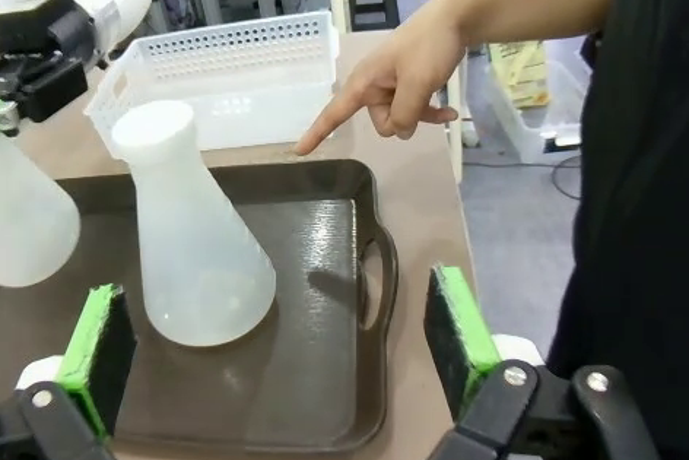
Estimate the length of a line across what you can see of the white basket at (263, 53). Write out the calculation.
True size ≈ 31.7 cm
Opposite edges: (90, 104), (334, 72)
Apparent size = √((334 - 90)² + (104 - 72)²) = 246 px
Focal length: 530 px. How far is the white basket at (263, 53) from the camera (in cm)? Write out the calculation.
Distance = focal length · true size / apparent size = 530 · 31.7 / 246 = 68.3 cm
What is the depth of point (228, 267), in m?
0.35
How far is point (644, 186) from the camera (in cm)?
25.4
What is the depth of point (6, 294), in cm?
46.0
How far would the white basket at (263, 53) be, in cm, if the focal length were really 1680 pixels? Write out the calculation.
Distance = focal length · true size / apparent size = 1680 · 31.7 / 246 = 216.5 cm
